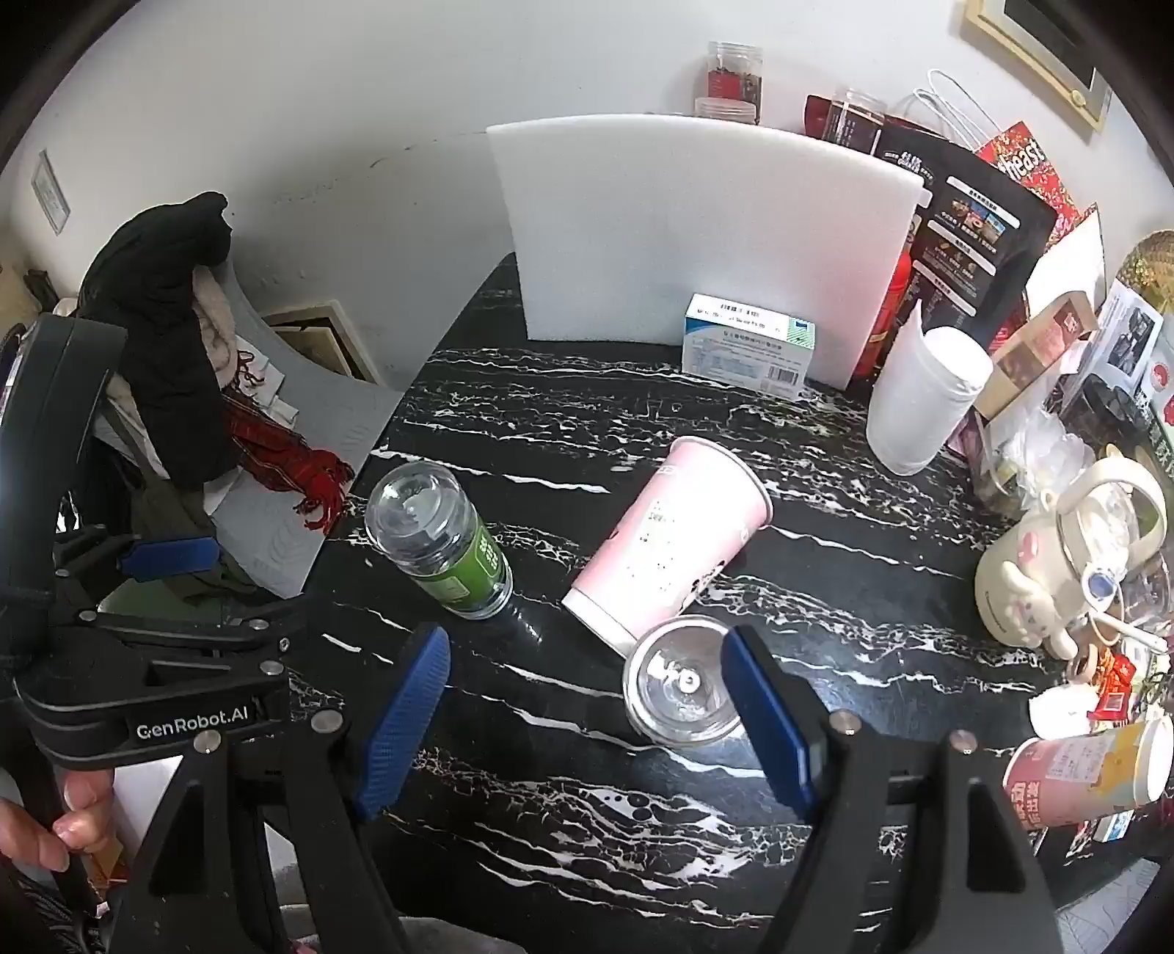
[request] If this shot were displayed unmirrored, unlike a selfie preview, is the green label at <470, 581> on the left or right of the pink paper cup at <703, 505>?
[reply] Left.
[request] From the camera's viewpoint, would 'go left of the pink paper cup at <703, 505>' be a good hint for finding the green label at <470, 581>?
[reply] Yes.
